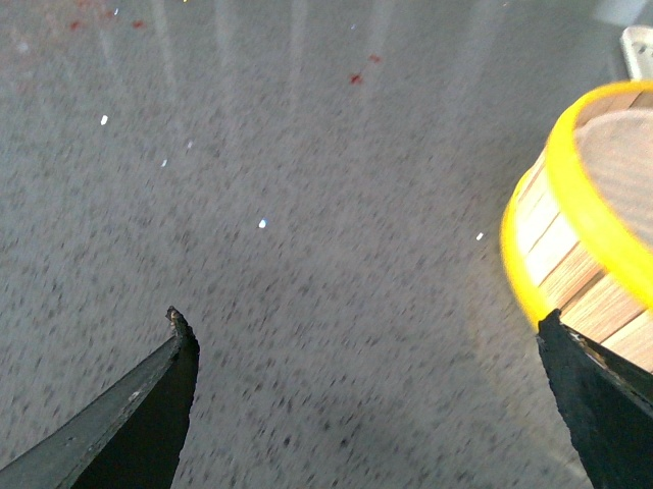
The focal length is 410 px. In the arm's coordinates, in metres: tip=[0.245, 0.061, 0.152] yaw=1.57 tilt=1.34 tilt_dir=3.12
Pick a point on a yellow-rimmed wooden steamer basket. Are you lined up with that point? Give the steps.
Yellow-rimmed wooden steamer basket: at (576, 228)
Going straight down, the gripper lands at: (321, 456)
Error right in the picture ≈ 0.099 m
Error up in the picture ≈ 0.071 m
Picture right, in the arm's axes = (cos(yaw), sin(yaw)) = (cos(1.57), sin(1.57)) = (0.001, 1.000)
Picture up, in the arm's axes = (-sin(yaw), cos(yaw)) = (-1.000, 0.001)
Move = error right × picture right + error up × picture up = 0.099 × (0.001, 1.000) + 0.071 × (-1.000, 0.001) = (-0.071, 0.099) m
Goal = tip + move = (0.245, 0.061) + (-0.071, 0.099) = (0.174, 0.160) m
Distance to move = √((-0.071)² + 0.099²) = 0.122 m
Lined up (within 0.02 m)? 0.122 ≥ 0.02, so no
